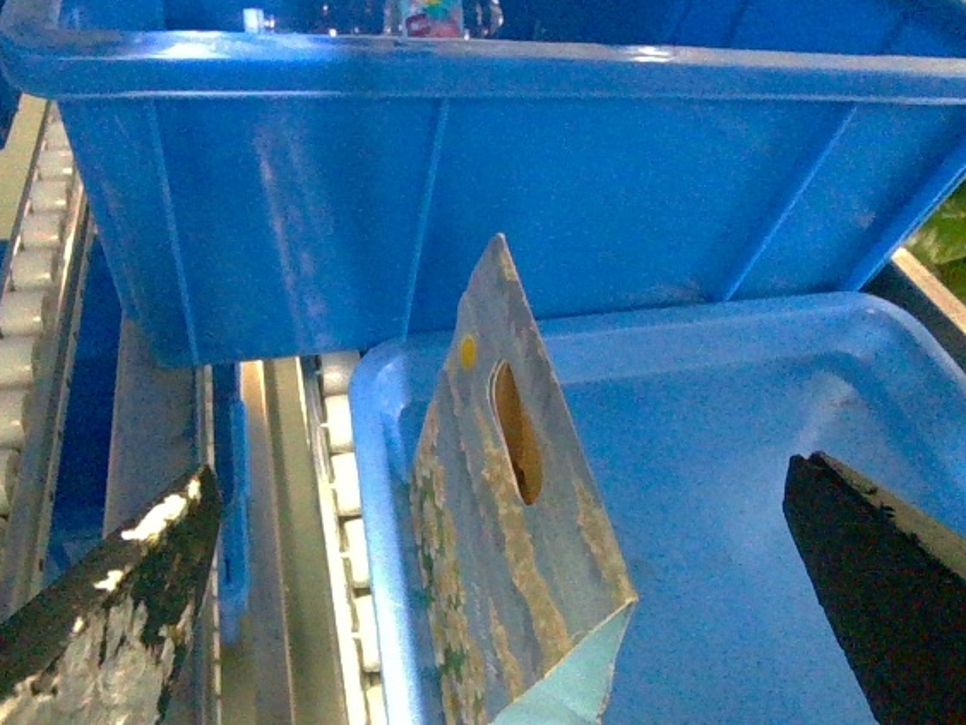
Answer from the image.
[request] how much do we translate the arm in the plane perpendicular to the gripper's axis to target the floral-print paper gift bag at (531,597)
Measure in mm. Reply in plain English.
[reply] Correction is 12 millimetres right and 88 millimetres down.
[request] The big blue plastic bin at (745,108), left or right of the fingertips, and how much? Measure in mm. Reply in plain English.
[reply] Something like 119 millimetres right.
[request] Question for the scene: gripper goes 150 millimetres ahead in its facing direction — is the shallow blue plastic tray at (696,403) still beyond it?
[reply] yes
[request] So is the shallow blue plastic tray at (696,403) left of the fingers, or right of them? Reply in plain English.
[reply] Hmm, right.
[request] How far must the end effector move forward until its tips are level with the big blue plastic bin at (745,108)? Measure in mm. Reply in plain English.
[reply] About 230 millimetres along the axis.
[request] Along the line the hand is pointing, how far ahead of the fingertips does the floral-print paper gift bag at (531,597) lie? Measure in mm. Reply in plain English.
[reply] The floral-print paper gift bag at (531,597): 48 millimetres.
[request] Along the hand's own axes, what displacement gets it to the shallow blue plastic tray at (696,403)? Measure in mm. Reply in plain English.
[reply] Go 128 millimetres right, 165 millimetres down and 236 millimetres forward.
